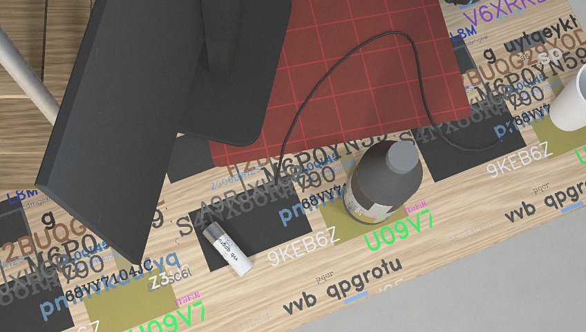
Seen from the camera, the surface at [50, 73] lies at a depth of 72.4 centimetres.
Given the bottle at [383, 181] and the surface at [354, 310], the farther one from the lens is the surface at [354, 310].
Along the camera's viewing axis, the battery at [228, 249] is 83.5 centimetres out.
